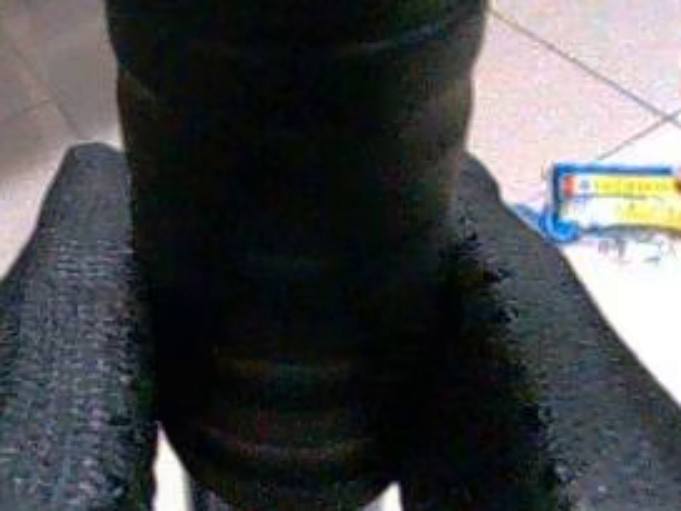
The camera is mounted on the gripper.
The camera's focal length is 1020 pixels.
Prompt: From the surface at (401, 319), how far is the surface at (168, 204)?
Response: 0.8 inches

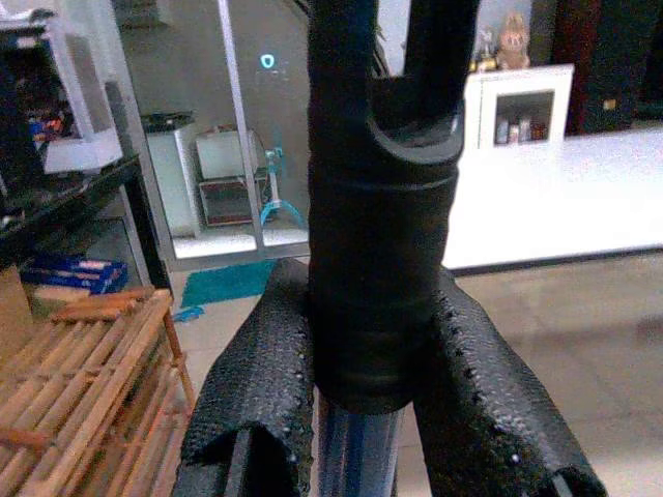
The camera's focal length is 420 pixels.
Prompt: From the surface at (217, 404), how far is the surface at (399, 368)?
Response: 1.3 inches

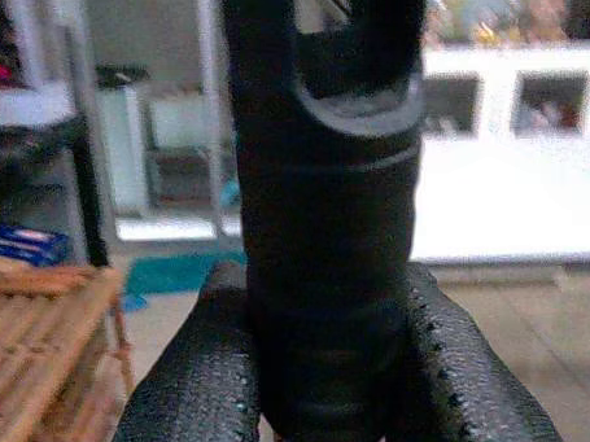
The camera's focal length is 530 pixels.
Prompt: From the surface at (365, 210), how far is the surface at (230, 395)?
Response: 1.0 inches

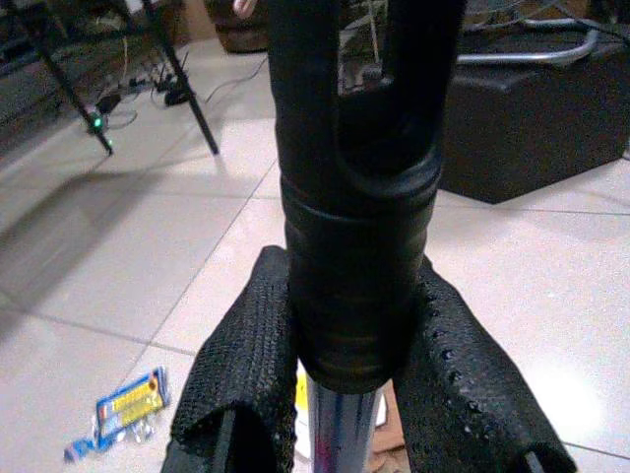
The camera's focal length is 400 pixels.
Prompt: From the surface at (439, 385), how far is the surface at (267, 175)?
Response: 50.3 inches

